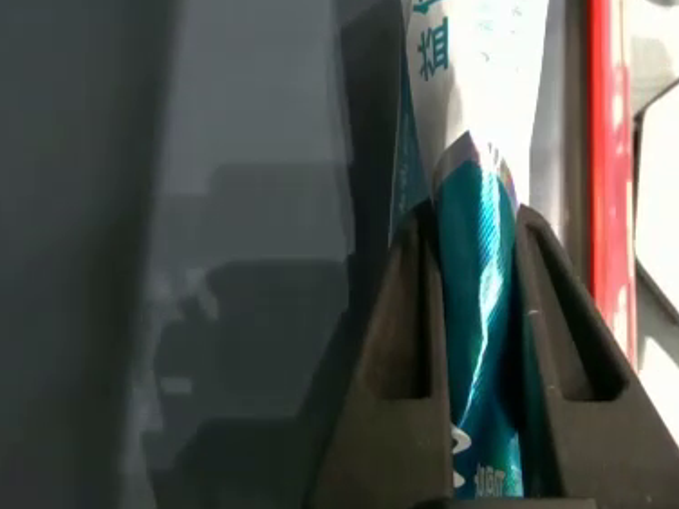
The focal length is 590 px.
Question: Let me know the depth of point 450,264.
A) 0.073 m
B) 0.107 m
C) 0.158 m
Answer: B) 0.107 m

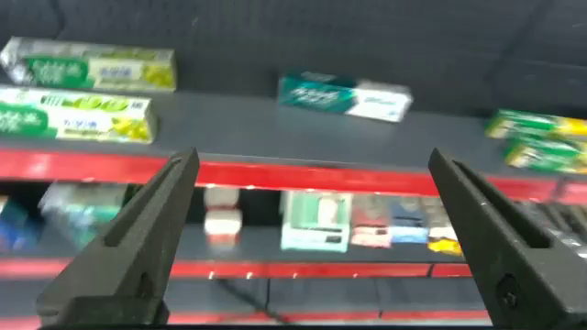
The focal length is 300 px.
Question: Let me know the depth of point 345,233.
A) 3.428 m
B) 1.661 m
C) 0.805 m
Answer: C) 0.805 m

